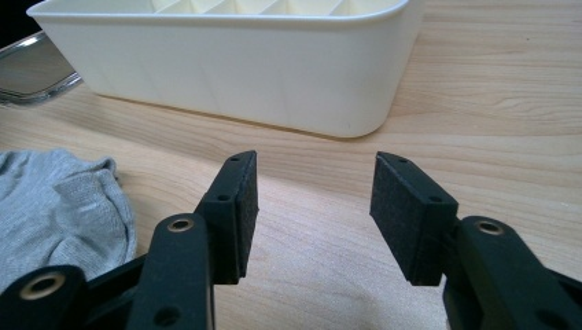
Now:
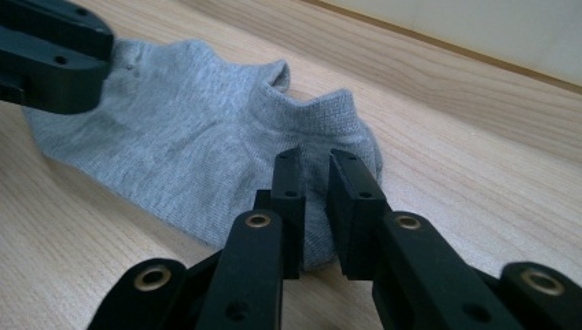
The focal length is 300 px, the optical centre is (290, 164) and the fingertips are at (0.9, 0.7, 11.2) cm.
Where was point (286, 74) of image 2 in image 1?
[110, 164]
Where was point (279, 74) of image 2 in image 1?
[104, 165]
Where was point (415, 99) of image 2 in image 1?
[218, 162]
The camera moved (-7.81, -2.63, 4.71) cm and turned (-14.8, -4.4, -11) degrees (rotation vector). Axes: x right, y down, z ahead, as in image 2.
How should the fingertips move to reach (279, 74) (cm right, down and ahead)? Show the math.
Match in image 1: (104, 165)
Lens distortion: small
With the camera's turn undone = (104, 165) rotated by (14.8, 4.4, 11) degrees = (137, 54)
Parallax in x = 137 - 279 = -142 px
Pixels from centre = 137 - 290 = -153 px
Depth = (focal length · move right - pixels from centre · move ahead) / parallax = (300 · (-7.81) - (-153) · 4.71) / (-142) = (-2343 - (-720.63)) / (-142) = -1622.37 / (-142) = 11.4 cm
Right of the camera = (x - centre x) · depth / focal length = (279 - 290) · 11.4 / 300 = -0.4 cm
Down from the camera = (y - centre y) · depth / focal length = (74 - 164) · 11.4 / 300 = -3.4 cm
Offset = (right, down, depth) - fingertips = (-0.4, -3.4, 11.4) - (0.9, 0.7, 11.2) = (-1.3, -4.1, 0.2) cm
Between the fingers? no
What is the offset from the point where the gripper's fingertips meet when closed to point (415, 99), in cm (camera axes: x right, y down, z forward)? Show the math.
Match in image 1: (218, 162)
Lens distortion: small
With the camera's turn undone = (218, 162) rotated by (14.8, 4.4, 11) degrees = (249, 72)
Parallax in x = 249 - 415 = -166 px
Pixels from centre = 249 - 290 = -41 px
Depth = (focal length · move right - pixels from centre · move ahead) / parallax = (300 · (-7.81) - (-41) · 4.71) / (-166) = (-2343 - (-193.11)) / (-166) = -2149.89 / (-166) = 13.0 cm
Right of the camera = (x - centre x) · depth / focal length = (415 - 290) · 13.0 / 300 = 5.4 cm
Down from the camera = (y - centre y) · depth / focal length = (99 - 164) · 13.0 / 300 = -2.8 cm
Offset = (right, down, depth) - fingertips = (5.4, -2.8, 13.0) - (0.9, 0.7, 11.2) = (4.5, -3.5, 1.8) cm
Between the fingers? no
